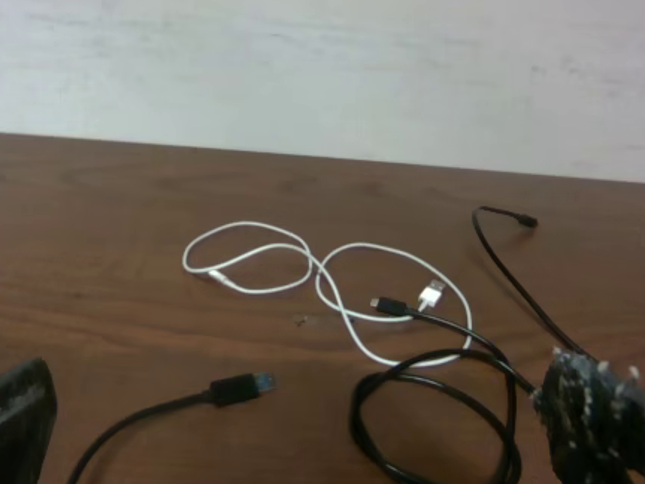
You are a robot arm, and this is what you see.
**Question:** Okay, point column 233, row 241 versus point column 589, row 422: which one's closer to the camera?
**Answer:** point column 589, row 422

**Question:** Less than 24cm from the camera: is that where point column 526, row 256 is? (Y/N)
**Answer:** N.

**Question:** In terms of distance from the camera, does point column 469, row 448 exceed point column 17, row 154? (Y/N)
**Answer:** N.

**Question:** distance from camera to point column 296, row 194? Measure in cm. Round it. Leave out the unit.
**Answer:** 52

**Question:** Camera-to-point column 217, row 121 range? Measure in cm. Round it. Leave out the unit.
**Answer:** 57

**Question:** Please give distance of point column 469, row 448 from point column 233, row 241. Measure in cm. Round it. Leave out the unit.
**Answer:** 25

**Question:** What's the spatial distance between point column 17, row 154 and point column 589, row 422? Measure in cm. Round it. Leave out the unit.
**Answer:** 61

